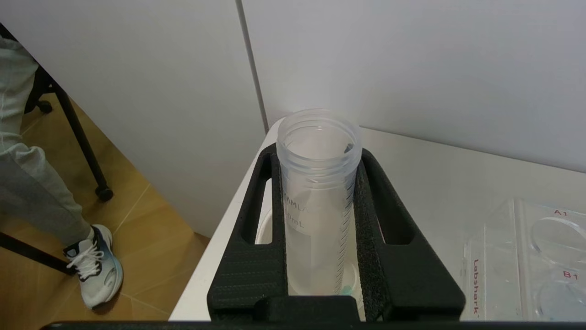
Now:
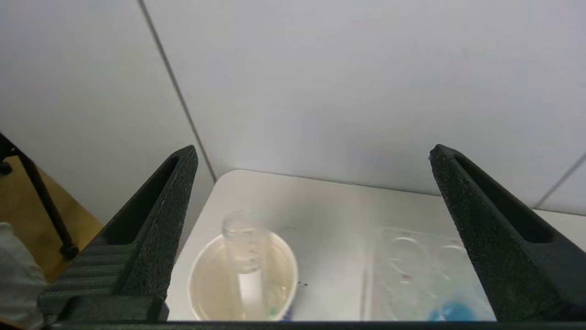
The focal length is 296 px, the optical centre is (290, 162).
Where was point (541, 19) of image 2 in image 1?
out of view
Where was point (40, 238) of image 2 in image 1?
[78, 177]
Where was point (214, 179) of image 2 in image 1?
[262, 126]
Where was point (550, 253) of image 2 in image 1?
on the gripper
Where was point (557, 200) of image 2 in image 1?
out of view
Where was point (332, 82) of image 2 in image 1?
out of view
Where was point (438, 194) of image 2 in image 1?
[556, 165]
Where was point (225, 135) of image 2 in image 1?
[285, 68]
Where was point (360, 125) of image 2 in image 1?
[478, 60]
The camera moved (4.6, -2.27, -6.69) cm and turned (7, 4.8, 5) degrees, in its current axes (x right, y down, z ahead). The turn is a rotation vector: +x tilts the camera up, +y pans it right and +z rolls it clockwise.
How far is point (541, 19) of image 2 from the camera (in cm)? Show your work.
Match in image 1: out of view, so can't triangulate
Depth ≈ 20.7 cm
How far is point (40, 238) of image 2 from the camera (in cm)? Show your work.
Match in image 1: (78, 177)
Lens distortion: small
With the camera's turn undone = (78, 177) rotated by (-7, -4.8, -5) degrees = (38, 237)
Parallax in x = 38 − 40 = -2 px, too small to triangulate
Depth ≈ 132.5 cm
